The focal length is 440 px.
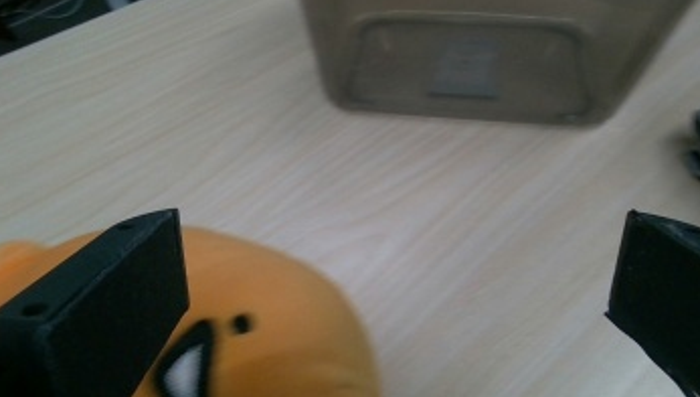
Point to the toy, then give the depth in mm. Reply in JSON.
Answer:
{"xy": [261, 363], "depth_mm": 119}

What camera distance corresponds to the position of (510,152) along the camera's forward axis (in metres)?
0.279

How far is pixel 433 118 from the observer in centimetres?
30.2

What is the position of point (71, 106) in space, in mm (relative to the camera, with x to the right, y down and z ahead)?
(-216, -71, 343)

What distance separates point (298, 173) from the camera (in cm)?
28.3

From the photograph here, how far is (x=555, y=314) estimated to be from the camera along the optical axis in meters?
0.216

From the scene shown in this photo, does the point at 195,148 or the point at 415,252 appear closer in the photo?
the point at 415,252

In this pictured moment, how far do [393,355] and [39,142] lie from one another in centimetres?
29.4

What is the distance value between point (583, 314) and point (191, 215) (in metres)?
0.224

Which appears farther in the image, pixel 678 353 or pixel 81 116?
pixel 81 116

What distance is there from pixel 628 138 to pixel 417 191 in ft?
0.467

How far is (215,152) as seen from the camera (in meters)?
0.299

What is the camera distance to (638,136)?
0.279 m

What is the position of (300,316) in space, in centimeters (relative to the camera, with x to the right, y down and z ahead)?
(-1.4, 3.4, 12.7)

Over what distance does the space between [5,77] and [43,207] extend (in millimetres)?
168

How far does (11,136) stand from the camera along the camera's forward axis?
0.328 m

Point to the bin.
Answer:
[474, 51]

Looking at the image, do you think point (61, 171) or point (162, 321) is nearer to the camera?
point (162, 321)

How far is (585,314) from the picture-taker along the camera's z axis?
21.4 centimetres
